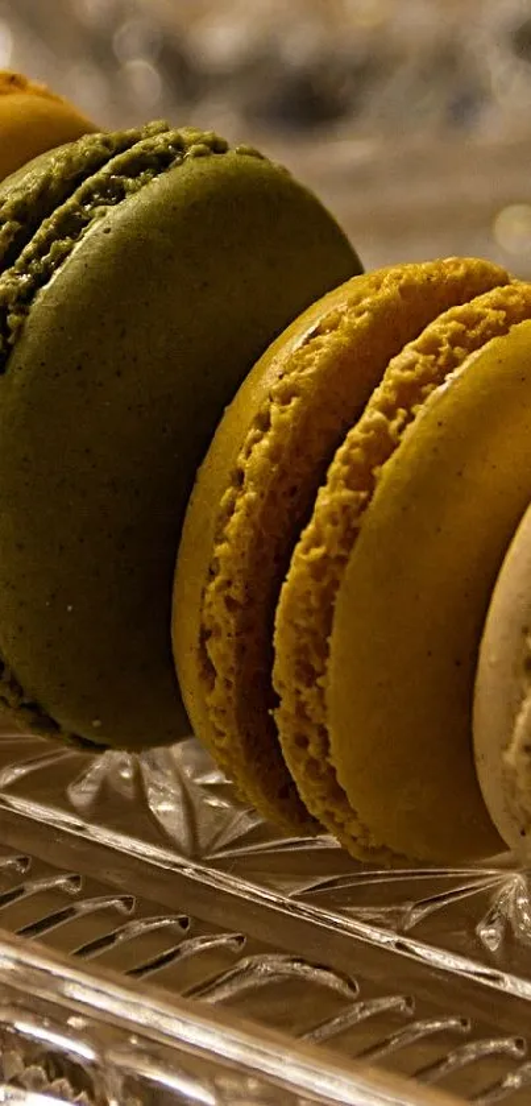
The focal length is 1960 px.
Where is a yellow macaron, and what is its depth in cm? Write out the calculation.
Position in the image: (278, 506)
Edge pixels: (204, 738), (373, 274)
Size in the image = sqrt((373 - 204)**2 + (738 - 274)**2) = 494 px
Real size ~ 3.7 cm
Depth = focal length * real size / size in the image = 1960 * 3.7 / 494 = 14.7 cm
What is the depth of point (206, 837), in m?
0.173
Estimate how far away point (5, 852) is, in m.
0.173
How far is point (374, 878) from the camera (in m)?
0.167
